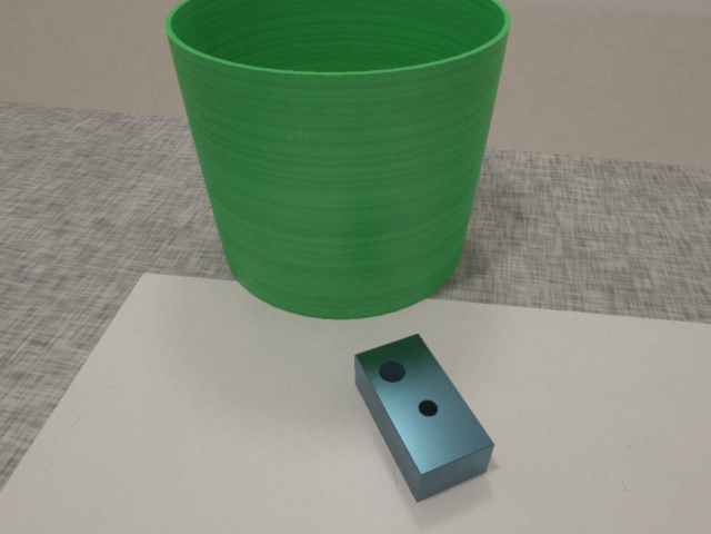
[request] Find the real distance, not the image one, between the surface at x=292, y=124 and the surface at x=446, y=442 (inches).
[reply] about 7 inches
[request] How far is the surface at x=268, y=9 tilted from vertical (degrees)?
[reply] about 1°
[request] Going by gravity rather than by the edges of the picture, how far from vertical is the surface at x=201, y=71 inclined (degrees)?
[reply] about 1°
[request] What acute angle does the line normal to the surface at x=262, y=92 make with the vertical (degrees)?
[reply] about 89°
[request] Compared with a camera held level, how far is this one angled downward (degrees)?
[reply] about 41°
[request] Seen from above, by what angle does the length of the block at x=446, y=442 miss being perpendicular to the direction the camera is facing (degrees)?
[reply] about 67°
